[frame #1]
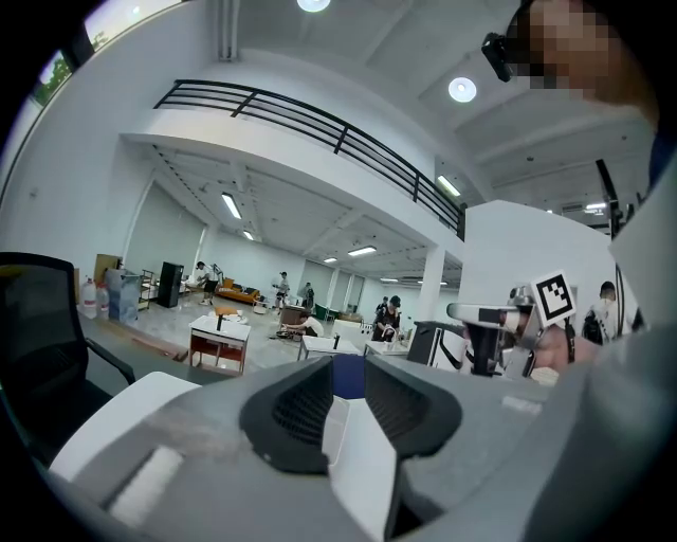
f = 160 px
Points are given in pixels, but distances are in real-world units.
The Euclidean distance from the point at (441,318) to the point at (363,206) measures 4.44 m.
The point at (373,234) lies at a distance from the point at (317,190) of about 1.77 m.
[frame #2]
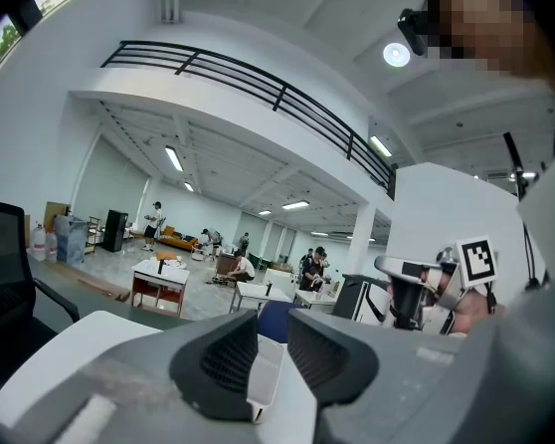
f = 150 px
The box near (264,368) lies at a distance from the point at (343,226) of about 4.95 m.
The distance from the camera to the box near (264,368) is 0.29 m.
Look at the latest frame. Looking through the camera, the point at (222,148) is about 2.59 m away.
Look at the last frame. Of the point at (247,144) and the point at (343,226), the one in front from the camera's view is the point at (247,144).
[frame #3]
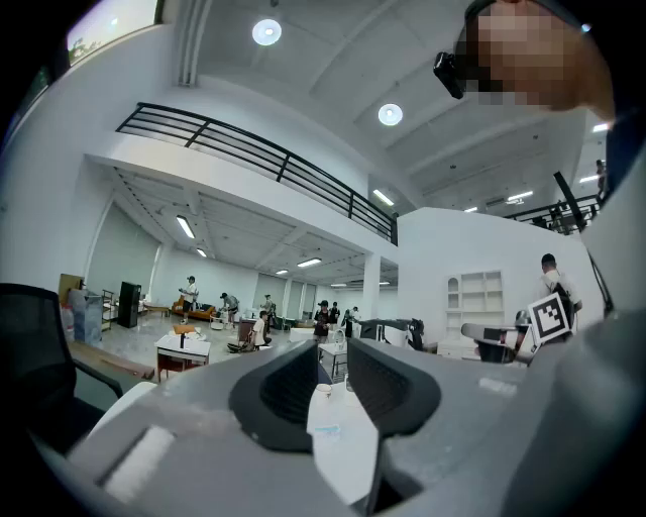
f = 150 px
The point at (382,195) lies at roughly 5.10 m from the camera.
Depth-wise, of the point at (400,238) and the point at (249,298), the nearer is the point at (400,238).
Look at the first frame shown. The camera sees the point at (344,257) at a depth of 4.73 m.
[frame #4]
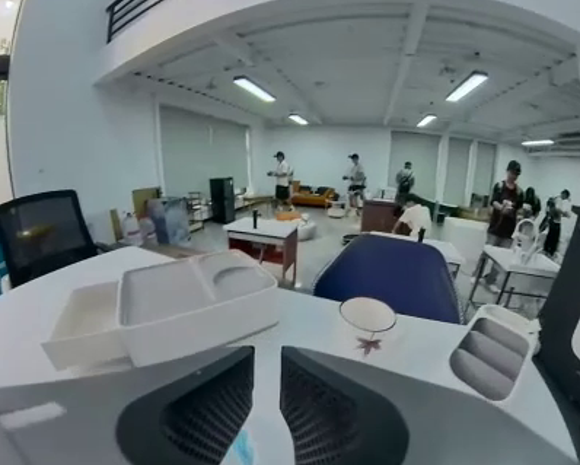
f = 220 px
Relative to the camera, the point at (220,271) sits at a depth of 0.39 m.
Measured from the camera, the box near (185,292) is 0.32 m away.
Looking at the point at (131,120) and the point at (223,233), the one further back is the point at (223,233).
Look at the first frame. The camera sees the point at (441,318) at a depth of 4.53 m.
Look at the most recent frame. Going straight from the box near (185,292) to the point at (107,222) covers 3.36 m.
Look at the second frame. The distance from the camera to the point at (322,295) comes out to 2.39 m.
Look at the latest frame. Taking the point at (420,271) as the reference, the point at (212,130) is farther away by 4.12 m.
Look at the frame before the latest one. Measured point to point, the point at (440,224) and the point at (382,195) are 2.90 m apart.
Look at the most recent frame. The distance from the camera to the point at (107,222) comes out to 2.57 m.
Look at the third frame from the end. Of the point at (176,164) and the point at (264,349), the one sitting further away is the point at (176,164).
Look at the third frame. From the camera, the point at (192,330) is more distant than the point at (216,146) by 1.06 m.
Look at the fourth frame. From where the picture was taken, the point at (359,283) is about 0.63 m away.
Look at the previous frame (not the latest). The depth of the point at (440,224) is 2.75 m.
